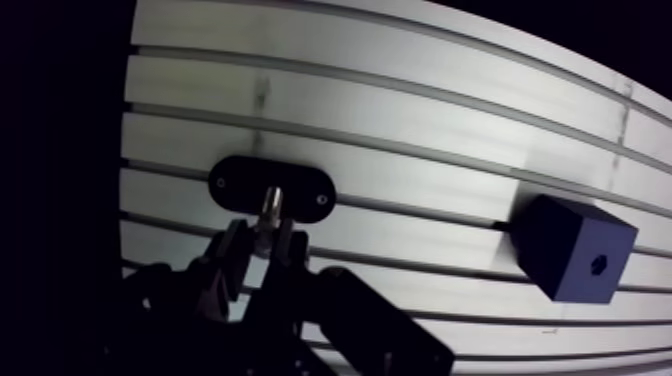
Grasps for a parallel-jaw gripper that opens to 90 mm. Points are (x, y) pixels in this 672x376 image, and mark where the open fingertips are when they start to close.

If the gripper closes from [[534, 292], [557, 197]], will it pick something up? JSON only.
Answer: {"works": true}

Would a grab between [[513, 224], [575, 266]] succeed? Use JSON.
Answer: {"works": false, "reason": "finger_hits_object"}

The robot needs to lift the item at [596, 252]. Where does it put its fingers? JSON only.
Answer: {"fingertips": [[535, 290], [575, 199]]}

